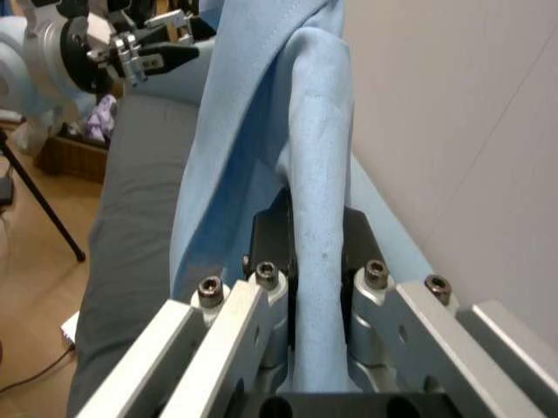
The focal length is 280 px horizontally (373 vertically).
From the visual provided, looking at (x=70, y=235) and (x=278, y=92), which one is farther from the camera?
(x=70, y=235)

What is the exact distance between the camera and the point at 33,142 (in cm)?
130.0

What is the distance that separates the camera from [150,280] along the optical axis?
2.460 feet

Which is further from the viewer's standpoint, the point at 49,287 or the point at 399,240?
the point at 49,287

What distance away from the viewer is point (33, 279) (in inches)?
42.33

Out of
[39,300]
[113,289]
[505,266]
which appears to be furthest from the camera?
[39,300]

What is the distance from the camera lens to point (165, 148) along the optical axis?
1.146 m

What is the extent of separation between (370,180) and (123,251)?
723 mm

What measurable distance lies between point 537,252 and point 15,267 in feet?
5.174

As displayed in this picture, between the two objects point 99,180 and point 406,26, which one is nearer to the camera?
point 406,26

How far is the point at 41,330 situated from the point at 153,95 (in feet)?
2.865

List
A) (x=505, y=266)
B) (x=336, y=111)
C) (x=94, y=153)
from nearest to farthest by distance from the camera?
(x=336, y=111), (x=505, y=266), (x=94, y=153)

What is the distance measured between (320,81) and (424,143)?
0.635 metres

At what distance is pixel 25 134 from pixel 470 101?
1711 millimetres

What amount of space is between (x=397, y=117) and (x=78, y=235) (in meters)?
1.352

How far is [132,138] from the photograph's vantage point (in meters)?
1.131

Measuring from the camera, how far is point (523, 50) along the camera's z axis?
1.551ft

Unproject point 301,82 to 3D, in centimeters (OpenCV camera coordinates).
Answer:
(1.0, -3.9, 11.6)

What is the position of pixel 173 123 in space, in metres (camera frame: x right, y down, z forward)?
(-0.466, -0.296, 1.273)

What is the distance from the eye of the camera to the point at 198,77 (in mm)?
1357

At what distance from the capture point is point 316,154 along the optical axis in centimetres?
10.8

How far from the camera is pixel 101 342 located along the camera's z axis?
62.5 cm

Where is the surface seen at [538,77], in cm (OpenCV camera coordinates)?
(42.5, -16.2, 45.6)
